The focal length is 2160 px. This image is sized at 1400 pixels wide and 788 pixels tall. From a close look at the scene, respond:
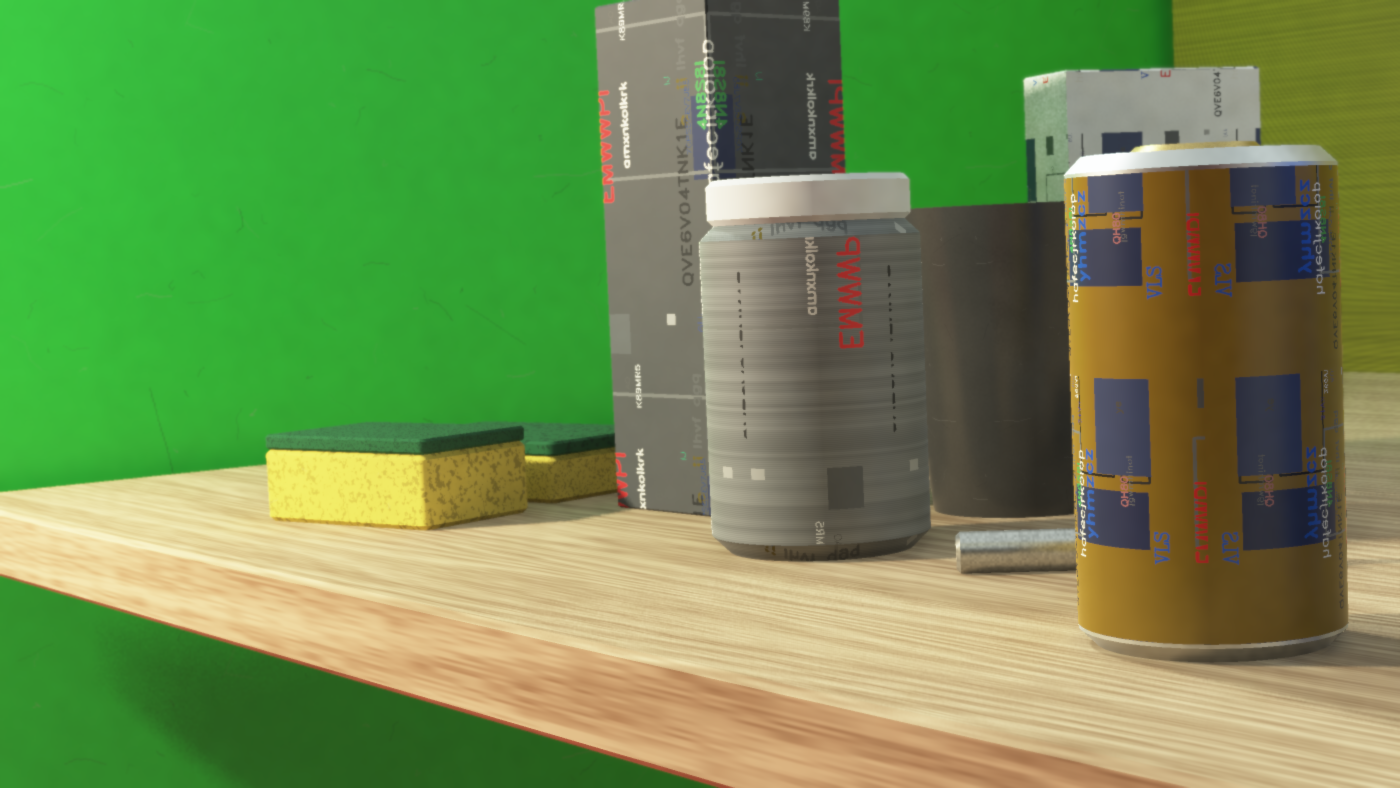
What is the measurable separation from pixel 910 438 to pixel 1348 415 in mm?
501

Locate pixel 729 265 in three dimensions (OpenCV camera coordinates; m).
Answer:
(0.010, -0.042, 0.703)

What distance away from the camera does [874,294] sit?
0.696m

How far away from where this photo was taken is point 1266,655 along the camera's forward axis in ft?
1.684

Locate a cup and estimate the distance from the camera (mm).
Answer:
(997, 359), 777 mm

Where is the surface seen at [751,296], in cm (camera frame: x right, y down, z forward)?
(1.7, -3.2, 69.8)

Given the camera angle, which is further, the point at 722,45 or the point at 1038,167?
the point at 1038,167

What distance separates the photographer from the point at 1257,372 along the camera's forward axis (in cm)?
50.6

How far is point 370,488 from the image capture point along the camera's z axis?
83.9 centimetres

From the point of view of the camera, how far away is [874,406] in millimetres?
698

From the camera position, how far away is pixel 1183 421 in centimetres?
50.8

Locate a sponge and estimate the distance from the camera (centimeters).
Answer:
[397, 474], 82.9 centimeters

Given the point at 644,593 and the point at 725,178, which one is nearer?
the point at 644,593

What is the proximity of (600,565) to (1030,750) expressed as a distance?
11.42 inches

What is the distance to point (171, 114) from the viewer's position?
43.62 inches

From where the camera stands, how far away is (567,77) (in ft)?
4.101

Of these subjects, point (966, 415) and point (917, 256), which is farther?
point (966, 415)

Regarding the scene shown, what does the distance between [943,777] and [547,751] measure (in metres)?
0.812

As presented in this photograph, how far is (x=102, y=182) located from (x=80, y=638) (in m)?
0.230
